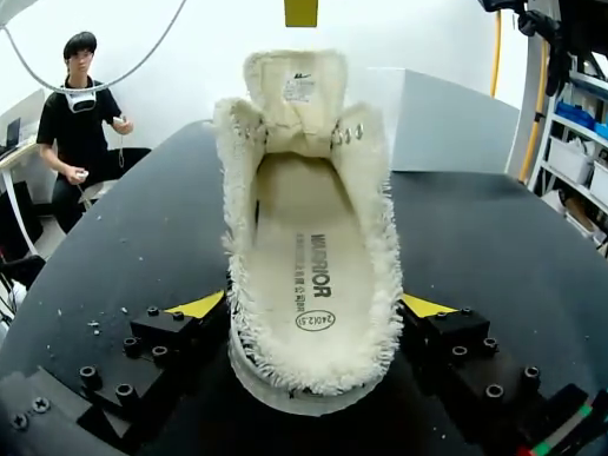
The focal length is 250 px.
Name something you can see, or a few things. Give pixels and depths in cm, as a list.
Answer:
- insole (308, 250): 14.1 cm
- raised tongue (295, 90): 15.6 cm

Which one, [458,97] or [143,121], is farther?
[143,121]

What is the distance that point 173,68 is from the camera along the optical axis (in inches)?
44.94

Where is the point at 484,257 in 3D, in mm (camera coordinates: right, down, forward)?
(155, 29, 173)

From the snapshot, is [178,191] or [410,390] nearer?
[410,390]

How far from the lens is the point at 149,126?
132.3cm

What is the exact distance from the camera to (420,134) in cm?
29.7

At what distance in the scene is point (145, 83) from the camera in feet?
3.77

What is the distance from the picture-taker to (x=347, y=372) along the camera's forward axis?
7.1 centimetres

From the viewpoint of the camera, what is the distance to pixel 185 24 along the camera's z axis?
0.98m

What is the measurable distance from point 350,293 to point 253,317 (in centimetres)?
5.0

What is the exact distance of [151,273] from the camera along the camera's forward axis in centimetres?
14.6

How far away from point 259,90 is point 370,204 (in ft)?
0.37

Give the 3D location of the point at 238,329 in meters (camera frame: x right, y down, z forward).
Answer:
(-0.022, 0.035, 0.079)

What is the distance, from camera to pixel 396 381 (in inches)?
3.87

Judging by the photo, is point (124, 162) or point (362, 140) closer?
point (362, 140)

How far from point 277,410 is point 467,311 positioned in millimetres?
87

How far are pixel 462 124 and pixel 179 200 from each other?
0.39m
